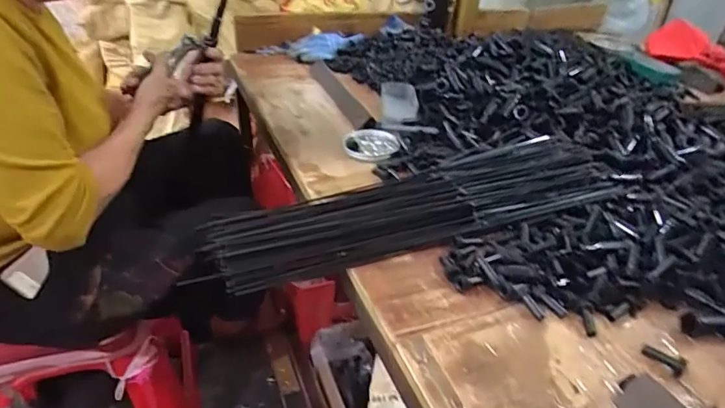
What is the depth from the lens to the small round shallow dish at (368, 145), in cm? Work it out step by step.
Opposite edges: (343, 145), (400, 145)
Actual span parallel to the image plane: about 9.4 cm
Span in the image = 400 - 343 = 57 px
Focal length: about 480 px
Distance = focal length * actual span / span in the image = 480 * 9.4 / 57 = 79.2 cm
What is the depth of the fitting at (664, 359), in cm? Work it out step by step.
Opposite edges: (644, 344), (683, 372)
Actual span parallel to the image plane: about 4.5 cm
Span in the image = sqrt((683 - 644)^2 + (372 - 344)^2) = 48 px
Distance = focal length * actual span / span in the image = 480 * 4.5 / 48 = 45.0 cm
